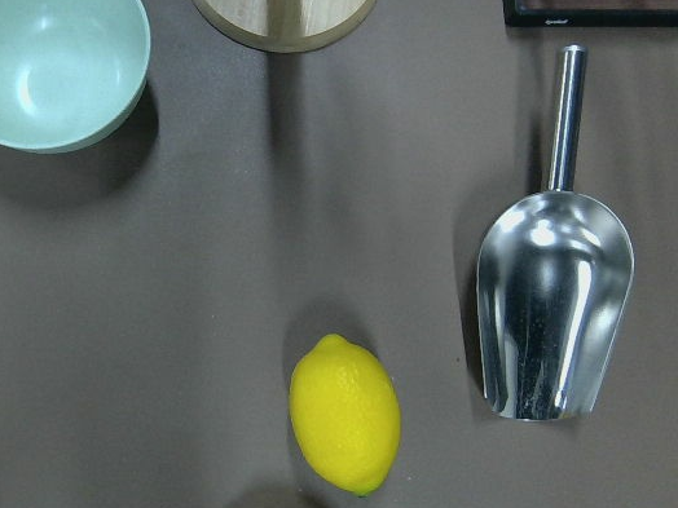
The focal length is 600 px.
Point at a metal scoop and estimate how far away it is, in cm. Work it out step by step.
Location: (555, 263)
Edge pixels: (499, 218), (633, 258)
Apparent span = sqrt((633 - 499)**2 + (258 - 218)**2) = 140 px
Physical span ~ 8.6 cm
Distance = focal length * physical span / apparent span = 600 * 8.6 / 140 = 36.9 cm
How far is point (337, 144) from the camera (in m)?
0.42
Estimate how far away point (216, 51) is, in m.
0.43
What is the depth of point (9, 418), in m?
0.38
